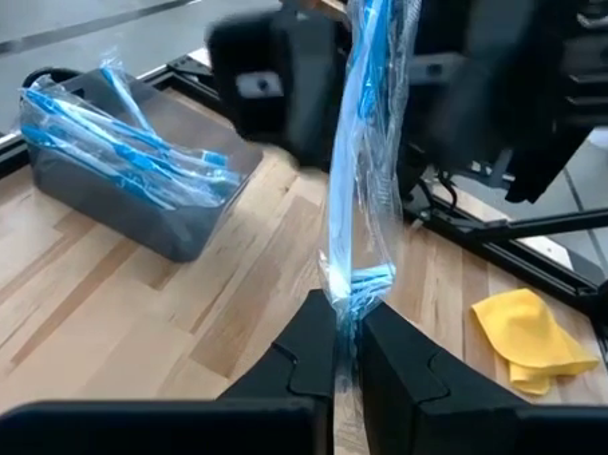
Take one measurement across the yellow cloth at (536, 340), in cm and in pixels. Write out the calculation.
True size ≈ 11.0 cm
Edges: (510, 292), (556, 375)
Size in the image = sqrt((556 - 510)^2 + (375 - 292)^2) = 95 px
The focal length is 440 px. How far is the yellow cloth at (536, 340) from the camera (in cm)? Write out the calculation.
Depth = focal length * true size / size in the image = 440 * 11.0 / 95 = 50.9 cm
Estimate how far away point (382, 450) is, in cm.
7.4
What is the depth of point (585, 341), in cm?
61.8
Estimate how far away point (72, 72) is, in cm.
47.5
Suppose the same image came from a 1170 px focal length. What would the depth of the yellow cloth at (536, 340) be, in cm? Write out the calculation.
Depth = focal length * true size / size in the image = 1170 * 11.0 / 95 = 135.5 cm
